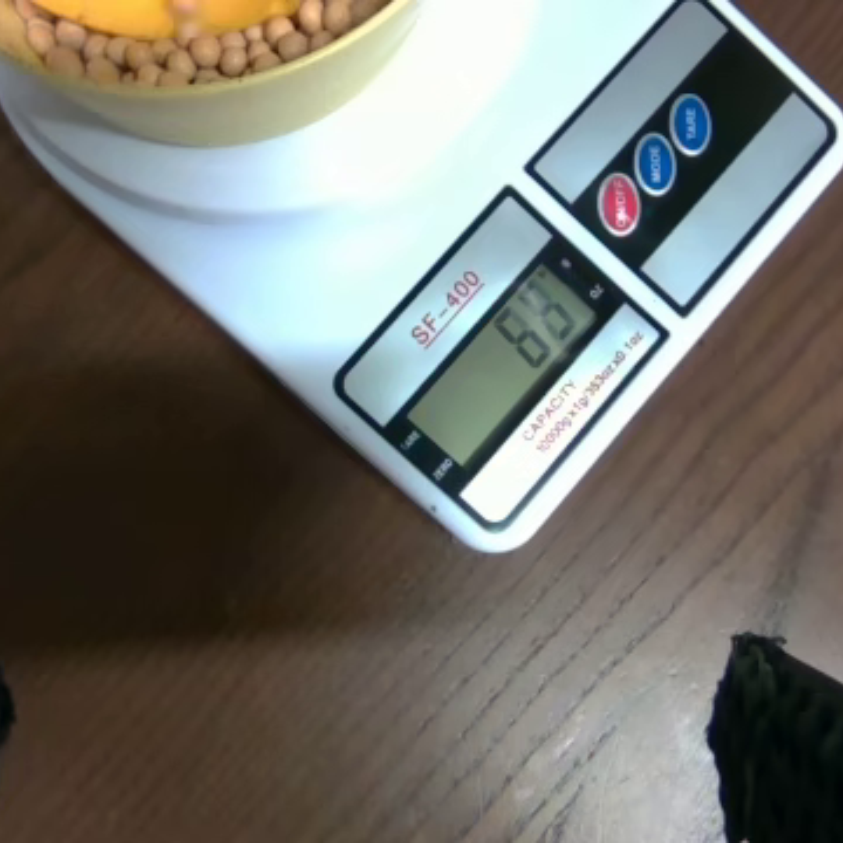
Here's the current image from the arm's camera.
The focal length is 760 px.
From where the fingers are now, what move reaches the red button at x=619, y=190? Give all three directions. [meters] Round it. 0.06 m right; 0.04 m up; 0.12 m forward
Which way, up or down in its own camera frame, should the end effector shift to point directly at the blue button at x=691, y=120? up
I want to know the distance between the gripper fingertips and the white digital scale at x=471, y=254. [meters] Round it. approximately 0.12 m
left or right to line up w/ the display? right
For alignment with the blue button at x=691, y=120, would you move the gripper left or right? right
